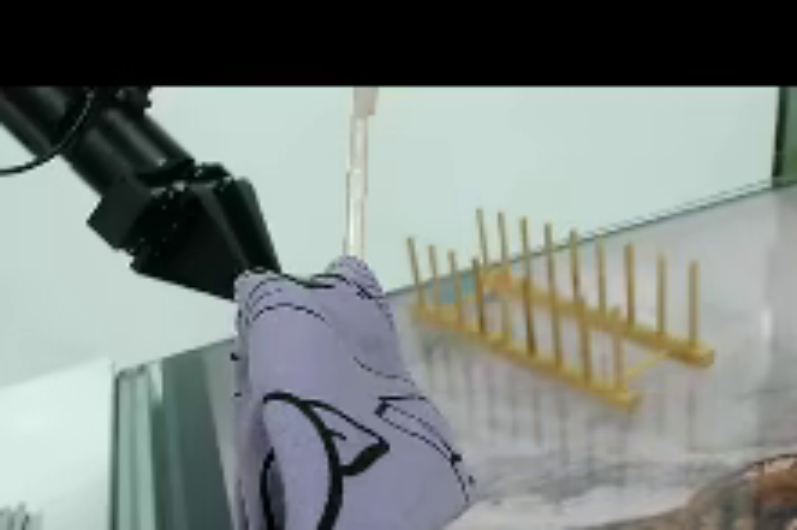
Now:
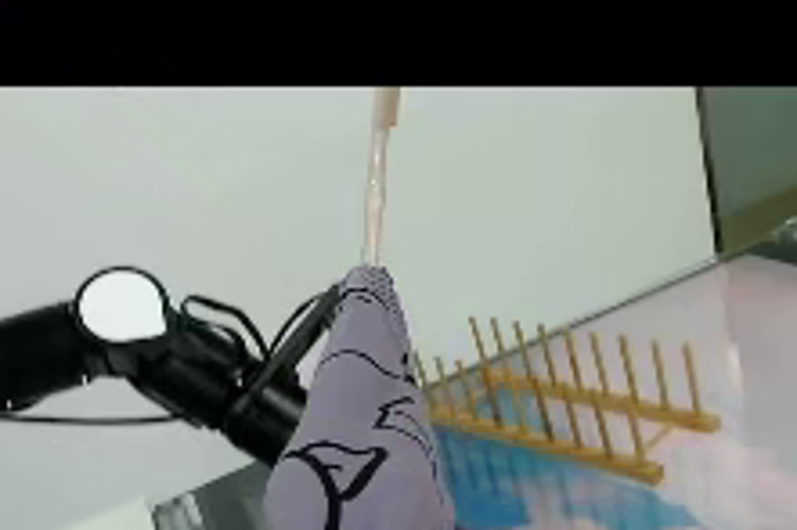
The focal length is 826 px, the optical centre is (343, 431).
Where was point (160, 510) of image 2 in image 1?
[124, 375]
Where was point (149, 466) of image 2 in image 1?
[115, 330]
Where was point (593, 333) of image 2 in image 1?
[601, 247]
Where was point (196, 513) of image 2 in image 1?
[159, 385]
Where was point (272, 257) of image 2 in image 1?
[265, 118]
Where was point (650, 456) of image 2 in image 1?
[630, 383]
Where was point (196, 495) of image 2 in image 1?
[163, 366]
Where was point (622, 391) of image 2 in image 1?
[618, 311]
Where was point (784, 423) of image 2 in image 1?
[782, 366]
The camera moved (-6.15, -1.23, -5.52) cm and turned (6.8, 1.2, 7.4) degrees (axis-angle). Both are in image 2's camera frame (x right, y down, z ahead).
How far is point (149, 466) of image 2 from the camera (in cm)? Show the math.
Same point in image 1: (115, 330)
Lens distortion: small
With the camera's turn undone = (115, 330) rotated by (-6.8, -1.2, -7.4) degrees = (93, 459)
Shift in x = 93 − 149 = -56 px
Pixels from centre = 93 − 343 = -250 px
Depth = (focal length × move right − pixels from centre × move ahead) ÷ shift = (826 × (-6.15) − (-250) × (-5.52)) ÷ (-56) = (-5079.9 − 1380) ÷ (-56) = -6459.9 ÷ (-56) = 115.4 cm
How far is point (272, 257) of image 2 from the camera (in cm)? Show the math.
Same point in image 1: (265, 118)
Lens distortion: small
With the camera's turn undone = (265, 118) rotated by (-6.8, -1.2, -7.4) degrees = (218, 238)
Shift in x = 218 − 272 = -54 px
Pixels from centre = 218 − 343 = -125 px
Depth = (focal length × move right − pixels from centre × move ahead) ÷ shift = (826 × (-6.15) − (-125) × (-5.52)) ÷ (-54) = (-5079.9 − 690) ÷ (-54) = -5769.9 ÷ (-54) = 106.8 cm
